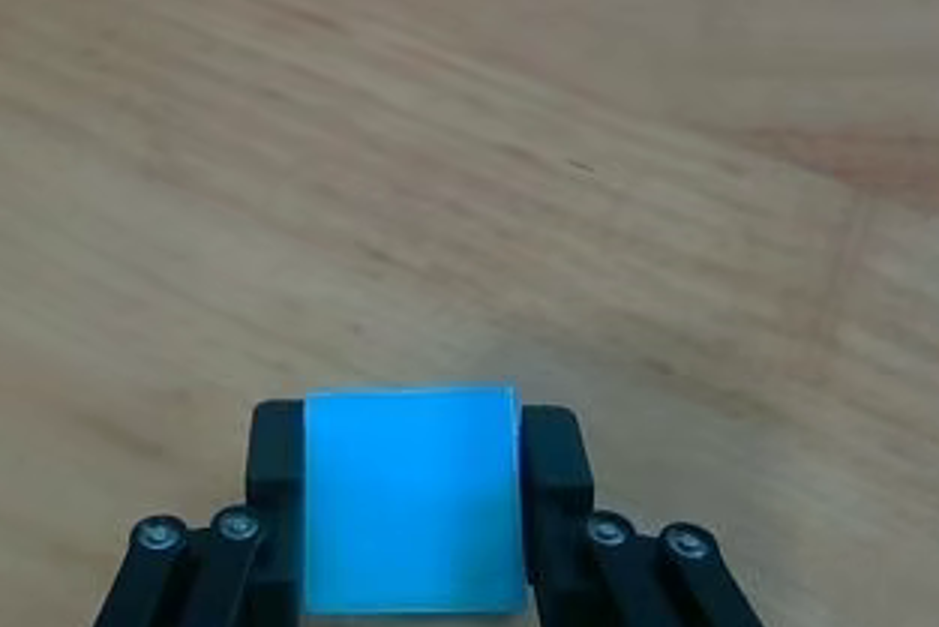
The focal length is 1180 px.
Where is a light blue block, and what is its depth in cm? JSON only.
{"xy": [409, 466], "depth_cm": 16.0}
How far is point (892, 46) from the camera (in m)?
0.210
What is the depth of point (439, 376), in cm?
20.1
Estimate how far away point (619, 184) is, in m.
0.209
